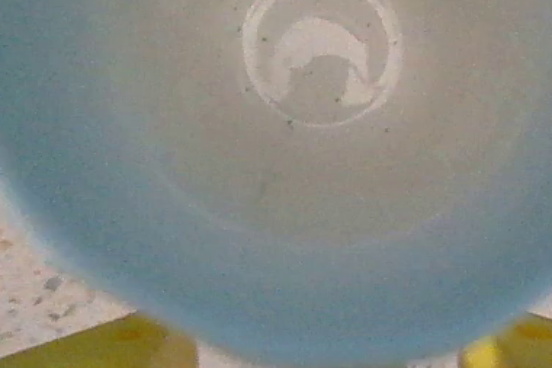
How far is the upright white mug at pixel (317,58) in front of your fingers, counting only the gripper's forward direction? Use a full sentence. The along-axis distance from the fingertips to the upright white mug at pixel (317,58) works out to 8.4 cm.
